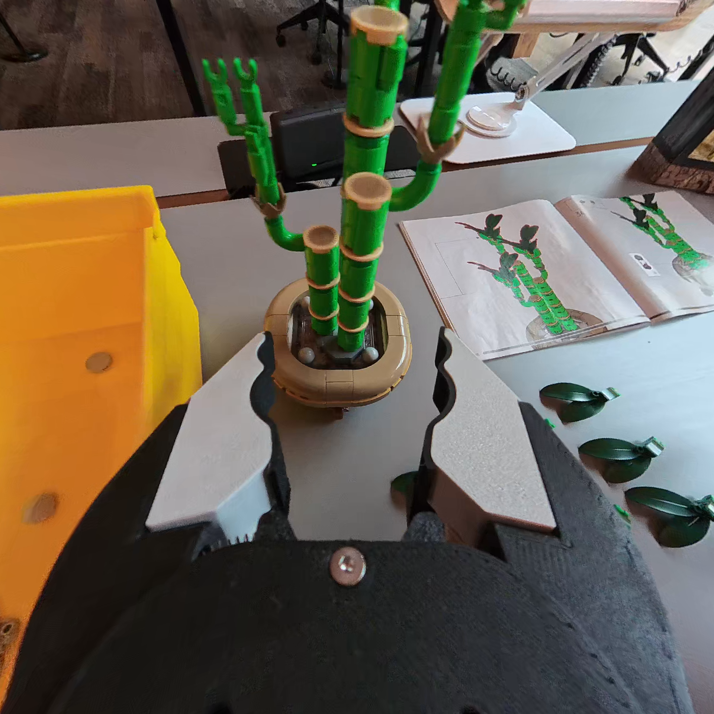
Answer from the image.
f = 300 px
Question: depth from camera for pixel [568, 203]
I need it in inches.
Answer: 13.9

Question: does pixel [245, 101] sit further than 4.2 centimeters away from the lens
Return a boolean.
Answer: true

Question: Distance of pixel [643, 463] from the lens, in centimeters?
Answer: 21.0

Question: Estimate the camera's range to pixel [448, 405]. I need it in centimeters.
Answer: 9.0

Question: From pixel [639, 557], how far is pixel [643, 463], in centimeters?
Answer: 21.7

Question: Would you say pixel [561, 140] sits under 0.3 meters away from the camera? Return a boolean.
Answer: false

